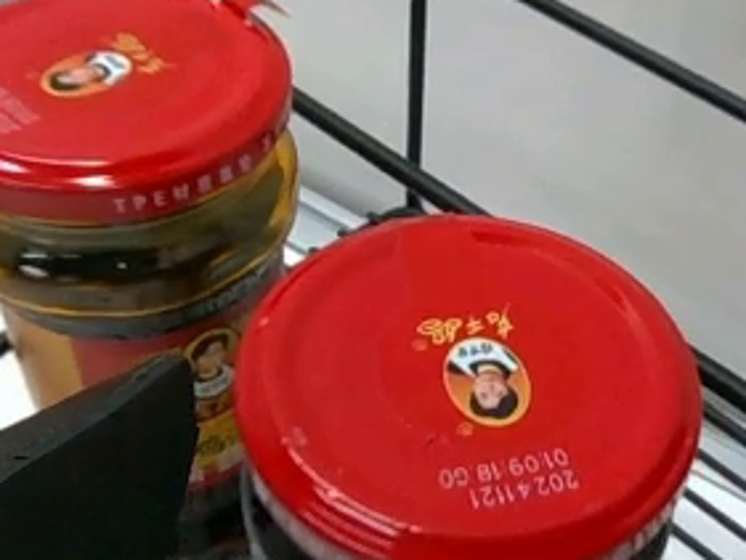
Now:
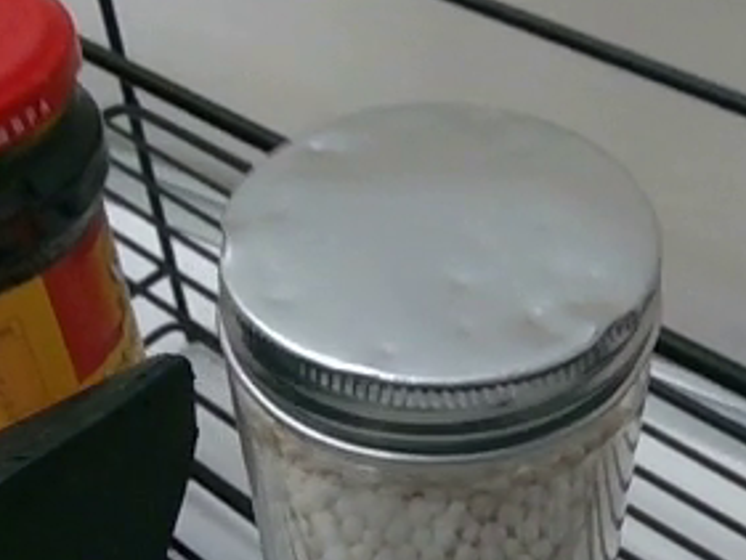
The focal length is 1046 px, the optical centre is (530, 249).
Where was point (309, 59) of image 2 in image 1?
[562, 144]
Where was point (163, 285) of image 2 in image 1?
hidden
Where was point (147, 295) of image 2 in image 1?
hidden
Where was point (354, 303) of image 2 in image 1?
out of view
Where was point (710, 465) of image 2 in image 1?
out of view
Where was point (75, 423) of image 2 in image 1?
on the gripper
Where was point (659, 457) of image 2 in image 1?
out of view
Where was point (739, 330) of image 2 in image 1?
out of view
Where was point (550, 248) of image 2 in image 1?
out of view
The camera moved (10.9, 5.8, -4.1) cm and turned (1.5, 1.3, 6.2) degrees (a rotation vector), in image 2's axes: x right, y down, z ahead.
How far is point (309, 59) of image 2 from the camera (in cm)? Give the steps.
Same point in image 1: (562, 144)
Lens distortion: small
With the camera's turn undone = (562, 144) rotated by (-1.5, -1.3, -6.2) degrees = (528, 170)
Disparity in x = 528 − 309 = 219 px
Pixels from centre = 528 − 530 = -2 px
Depth = (focal length × move right − pixels from centre × move ahead) ÷ disparity = (1046 × 10.9 − (-2) × (-4.1)) ÷ 219 = (11401.4 − 8.2) ÷ 219 = 11393.2 ÷ 219 = 52.0 cm
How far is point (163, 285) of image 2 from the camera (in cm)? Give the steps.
Same point in image 1: hidden, so can't triangulate
Depth ≈ 52.8 cm
